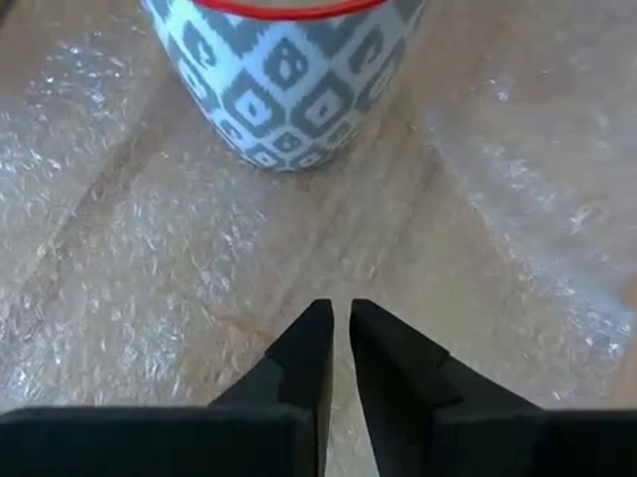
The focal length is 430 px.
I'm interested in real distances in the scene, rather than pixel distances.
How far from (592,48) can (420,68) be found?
88 mm

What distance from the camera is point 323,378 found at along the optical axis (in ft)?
0.220

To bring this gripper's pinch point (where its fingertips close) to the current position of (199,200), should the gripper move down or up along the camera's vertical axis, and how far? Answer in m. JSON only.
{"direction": "up", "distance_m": 0.036}

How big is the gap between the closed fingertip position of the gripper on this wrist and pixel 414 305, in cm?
7.5

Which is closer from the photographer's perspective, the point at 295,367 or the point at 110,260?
the point at 295,367

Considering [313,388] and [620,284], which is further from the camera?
[620,284]

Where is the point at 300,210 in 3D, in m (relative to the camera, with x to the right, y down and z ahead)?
(-0.008, -0.012, 0.184)

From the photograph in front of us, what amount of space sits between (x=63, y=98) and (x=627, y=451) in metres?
0.224

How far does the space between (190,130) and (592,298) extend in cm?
18.8

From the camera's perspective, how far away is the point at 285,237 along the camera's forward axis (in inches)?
7.11

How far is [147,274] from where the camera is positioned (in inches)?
6.83

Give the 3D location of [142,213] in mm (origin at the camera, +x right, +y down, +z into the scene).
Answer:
(-75, -10, 180)

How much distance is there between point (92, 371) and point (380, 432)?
128 millimetres

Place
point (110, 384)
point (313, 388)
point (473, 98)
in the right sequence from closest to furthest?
point (313, 388)
point (110, 384)
point (473, 98)

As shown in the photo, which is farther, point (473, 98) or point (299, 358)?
point (473, 98)

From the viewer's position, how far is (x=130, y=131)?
18.9 centimetres

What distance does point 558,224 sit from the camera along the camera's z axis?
19.0 cm

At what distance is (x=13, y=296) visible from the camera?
0.546 ft

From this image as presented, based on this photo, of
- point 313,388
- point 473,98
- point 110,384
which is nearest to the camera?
point 313,388

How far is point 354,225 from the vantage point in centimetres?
18.4

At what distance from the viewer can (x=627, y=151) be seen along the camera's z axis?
7.93 inches

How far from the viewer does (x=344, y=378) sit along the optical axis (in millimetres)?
166

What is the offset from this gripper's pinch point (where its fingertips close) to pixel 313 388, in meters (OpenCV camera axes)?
(-0.007, 0.002, -0.048)

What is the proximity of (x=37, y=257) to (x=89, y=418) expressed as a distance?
0.169 metres

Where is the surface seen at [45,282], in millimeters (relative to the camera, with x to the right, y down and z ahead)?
(-111, 18, 169)

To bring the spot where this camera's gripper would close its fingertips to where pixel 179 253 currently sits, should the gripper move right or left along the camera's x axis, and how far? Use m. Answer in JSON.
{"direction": "left", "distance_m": 0.064}

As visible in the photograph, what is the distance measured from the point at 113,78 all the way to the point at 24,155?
0.052 meters
